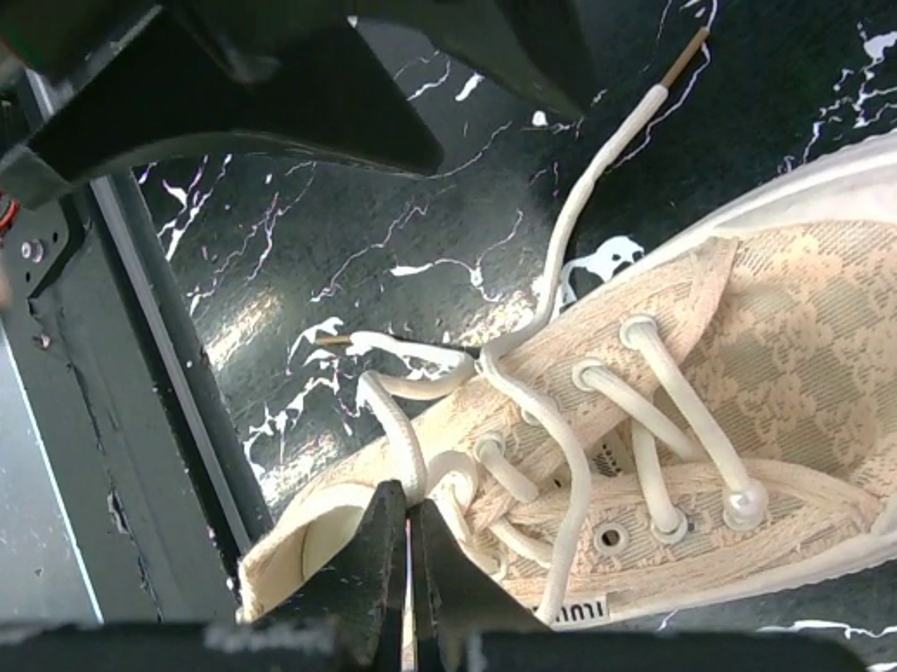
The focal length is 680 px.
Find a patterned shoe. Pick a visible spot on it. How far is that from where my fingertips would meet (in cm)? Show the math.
Where the fingertips would meet: pixel (409, 511), depth ≈ 14.9 cm
Patterned shoe: pixel (759, 388), depth ≈ 16.9 cm
Ahead = object depth − fingertip depth = 16.9 − 14.9 = 2.0 cm
Right of the fingertips ≈ 8.7 cm
Down from the fingertips ≈ -2.8 cm
Distance = √(ahead² + right² + down²) = √(2.0² + 8.7² + (-2.8)²) = 9.4 cm
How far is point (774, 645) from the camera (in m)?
0.03
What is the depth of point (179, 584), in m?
0.36
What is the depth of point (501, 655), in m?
0.03
